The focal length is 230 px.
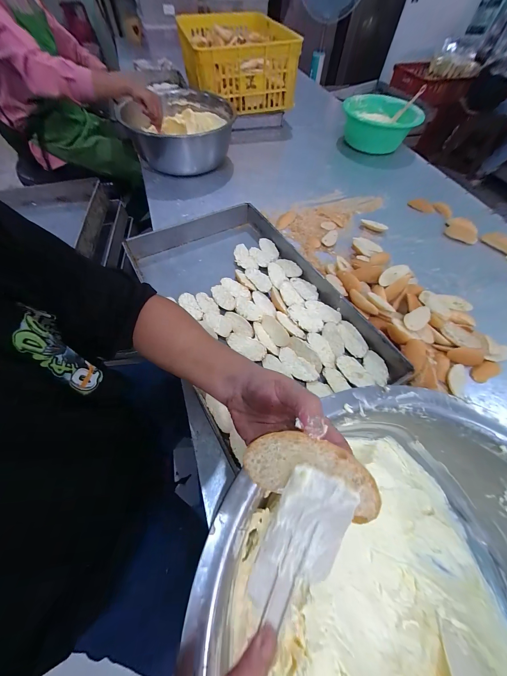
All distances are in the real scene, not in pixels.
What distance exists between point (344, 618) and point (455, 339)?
0.508 meters

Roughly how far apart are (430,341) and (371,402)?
307mm

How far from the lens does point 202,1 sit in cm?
132.1

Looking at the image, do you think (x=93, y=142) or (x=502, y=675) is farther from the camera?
(x=93, y=142)

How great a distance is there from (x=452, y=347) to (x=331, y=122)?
42.37 inches

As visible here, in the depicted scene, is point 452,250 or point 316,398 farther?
point 452,250

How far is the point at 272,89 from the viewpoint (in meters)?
0.938

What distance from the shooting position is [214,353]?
11.18 inches

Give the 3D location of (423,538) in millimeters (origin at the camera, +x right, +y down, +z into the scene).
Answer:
(255, 302, 352)

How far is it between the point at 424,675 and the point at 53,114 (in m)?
1.578

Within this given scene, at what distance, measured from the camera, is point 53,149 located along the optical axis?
88.0 centimetres

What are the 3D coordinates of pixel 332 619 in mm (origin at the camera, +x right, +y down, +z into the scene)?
(91, 326, 271)

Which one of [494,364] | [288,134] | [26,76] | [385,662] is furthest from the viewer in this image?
[288,134]

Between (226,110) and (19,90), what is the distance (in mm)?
634

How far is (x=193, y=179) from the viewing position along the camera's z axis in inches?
31.78

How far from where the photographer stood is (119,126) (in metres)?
0.831

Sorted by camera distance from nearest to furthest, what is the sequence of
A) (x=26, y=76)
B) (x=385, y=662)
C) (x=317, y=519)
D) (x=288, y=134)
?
1. (x=317, y=519)
2. (x=385, y=662)
3. (x=26, y=76)
4. (x=288, y=134)

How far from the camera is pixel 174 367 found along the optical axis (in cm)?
29.5

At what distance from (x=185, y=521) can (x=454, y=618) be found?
1.326ft

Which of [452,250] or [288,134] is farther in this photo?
[288,134]

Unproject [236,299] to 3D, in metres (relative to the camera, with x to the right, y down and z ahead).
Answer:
(-0.041, -0.092, 0.556)

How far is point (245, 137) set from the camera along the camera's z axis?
980 mm

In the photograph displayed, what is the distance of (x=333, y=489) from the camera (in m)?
0.161
